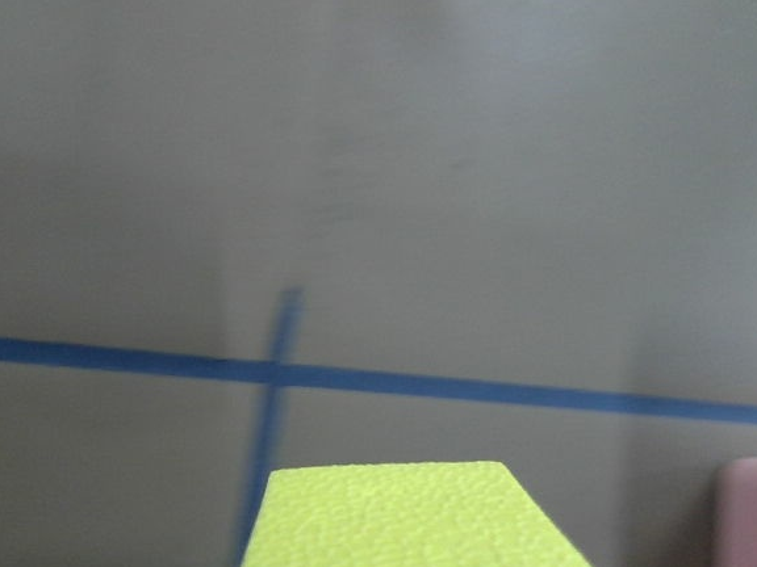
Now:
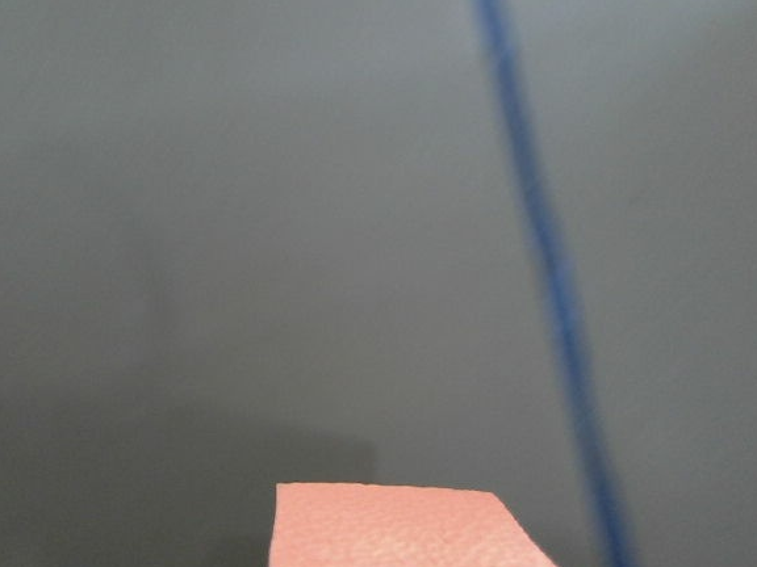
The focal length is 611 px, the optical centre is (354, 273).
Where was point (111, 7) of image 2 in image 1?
out of view
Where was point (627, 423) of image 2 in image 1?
out of view
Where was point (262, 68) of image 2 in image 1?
[78, 523]
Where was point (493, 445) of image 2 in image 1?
out of view
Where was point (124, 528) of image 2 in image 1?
out of view
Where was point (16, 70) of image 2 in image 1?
out of view
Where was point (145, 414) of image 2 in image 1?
out of view
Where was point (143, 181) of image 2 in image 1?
out of view
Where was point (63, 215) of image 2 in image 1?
out of view
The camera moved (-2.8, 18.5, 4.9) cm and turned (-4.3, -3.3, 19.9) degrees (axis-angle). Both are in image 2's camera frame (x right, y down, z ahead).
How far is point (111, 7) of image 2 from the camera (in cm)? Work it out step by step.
Match in image 1: out of view, so can't triangulate
Depth by eye: about 20.9 cm
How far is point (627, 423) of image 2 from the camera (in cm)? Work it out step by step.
Match in image 1: out of view, so can't triangulate
Depth by eye: about 21.7 cm
